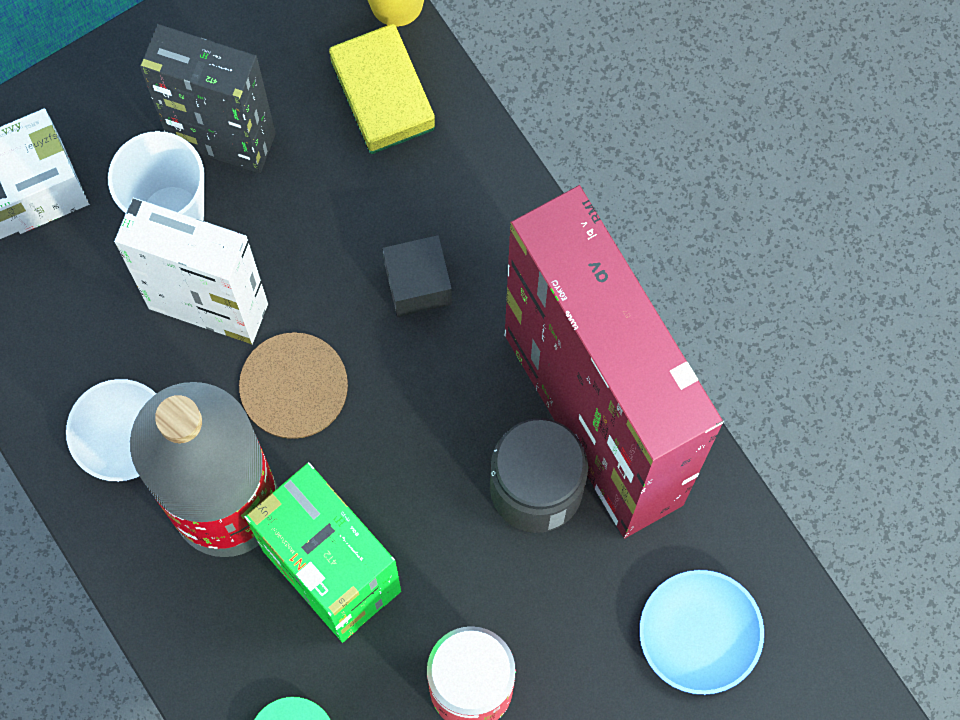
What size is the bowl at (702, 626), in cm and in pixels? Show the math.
True span ≈ 9.7 cm
Opposite edges: (702, 570), (702, 693)
Apparent span = 693 − 570 = 123 px
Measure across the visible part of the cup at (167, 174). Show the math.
True span ≈ 7.9 cm
Opposite edges: (109, 168), (203, 178)
Apparent span = √((203 − 109)² + (178 − 168)²) = 95 px
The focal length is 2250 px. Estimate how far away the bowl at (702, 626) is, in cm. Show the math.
Distance from the camera = focal length × true span / apparent span = 2250 × 9.7 / 123 = 177.4 cm
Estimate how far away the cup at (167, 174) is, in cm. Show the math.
Distance from the camera = focal length × true span / apparent span = 2250 × 7.9 / 95 = 187.1 cm
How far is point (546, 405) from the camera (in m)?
1.851
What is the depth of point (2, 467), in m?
2.646
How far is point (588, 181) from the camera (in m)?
2.737
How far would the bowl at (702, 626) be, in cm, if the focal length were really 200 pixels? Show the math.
Distance from the camera = focal length × true span / apparent span = 200 × 9.7 / 123 = 15.8 cm
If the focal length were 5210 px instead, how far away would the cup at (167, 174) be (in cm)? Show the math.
Distance from the camera = focal length × true span / apparent span = 5210 × 7.9 / 95 = 433.3 cm
